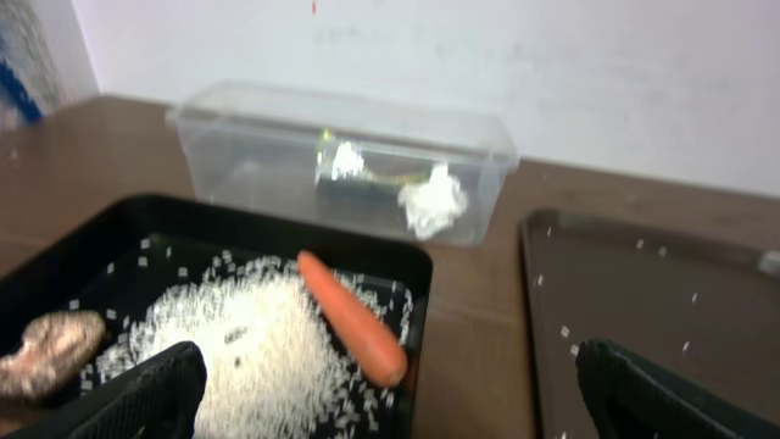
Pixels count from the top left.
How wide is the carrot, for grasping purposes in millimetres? Roughly 26 mm.
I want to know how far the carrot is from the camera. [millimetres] Roughly 259 mm.
